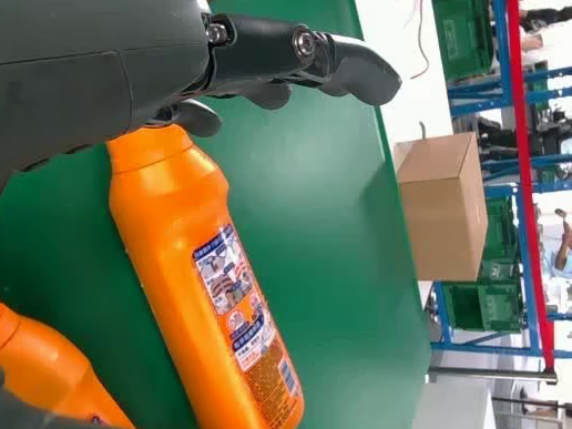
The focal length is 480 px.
(1) distance from camera to the labelled bottle at (208, 292)?
(A) 31.7 centimeters
(B) 22.3 centimeters
(C) 45.1 centimeters
Solution: A
(2) Range to the surface at (197, 300)?
(A) 17.2 centimeters
(B) 31.4 centimeters
(C) 9.4 centimeters
Solution: B
(3) Compute the depth of the surface at (162, 189) in camera coordinates.
(A) 60.5 centimeters
(B) 29.7 centimeters
Solution: B
(4) Not the pixel distance, the real one: how far is the labelled bottle at (208, 292) from the surface at (162, 189)?
(A) 7.5 centimeters
(B) 4.6 centimeters
Solution: A
(5) Less than 18 centimeters from the camera: is that where the surface at (223, 387) is?
(A) Yes
(B) No
Solution: B
